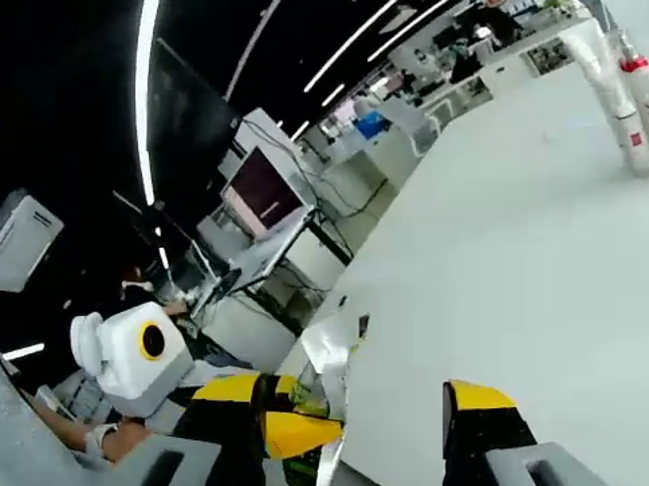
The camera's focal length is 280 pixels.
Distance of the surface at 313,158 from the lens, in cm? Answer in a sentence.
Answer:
The surface at 313,158 appears at a camera distance of 397.9 centimeters.
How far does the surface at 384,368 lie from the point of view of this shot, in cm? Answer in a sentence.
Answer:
Seen from the camera, the surface at 384,368 lies at a depth of 30.4 centimeters.
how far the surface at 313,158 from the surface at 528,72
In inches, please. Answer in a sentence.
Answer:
Between the surface at 313,158 and the surface at 528,72, the distance is 119.8 inches.
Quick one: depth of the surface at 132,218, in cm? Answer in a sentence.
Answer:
From where the picture was taken, the surface at 132,218 is about 119.9 centimeters away.
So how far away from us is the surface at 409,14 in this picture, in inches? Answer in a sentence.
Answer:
The distance from the camera to the surface at 409,14 is 159.3 inches.
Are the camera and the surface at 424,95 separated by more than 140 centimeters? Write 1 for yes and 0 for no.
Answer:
1
